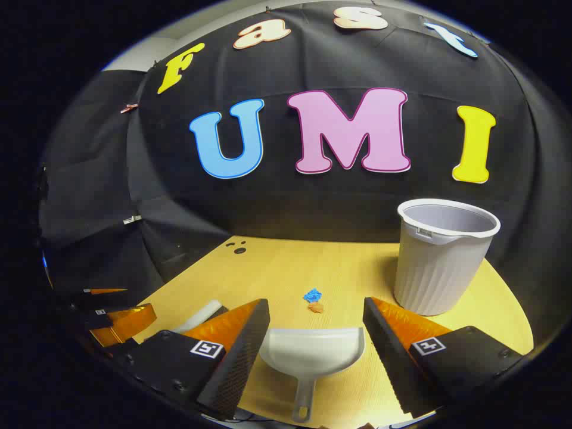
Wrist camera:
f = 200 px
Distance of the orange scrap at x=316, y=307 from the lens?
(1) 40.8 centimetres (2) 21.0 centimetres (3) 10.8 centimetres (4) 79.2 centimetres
(1) 40.8 centimetres
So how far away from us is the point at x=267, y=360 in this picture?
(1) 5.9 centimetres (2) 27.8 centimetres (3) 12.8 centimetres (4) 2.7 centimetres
(2) 27.8 centimetres
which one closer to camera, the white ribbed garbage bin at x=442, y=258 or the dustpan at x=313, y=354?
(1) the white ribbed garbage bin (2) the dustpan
(1) the white ribbed garbage bin
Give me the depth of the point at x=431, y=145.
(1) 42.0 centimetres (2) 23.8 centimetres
(1) 42.0 centimetres
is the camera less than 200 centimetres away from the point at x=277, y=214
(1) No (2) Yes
(2) Yes
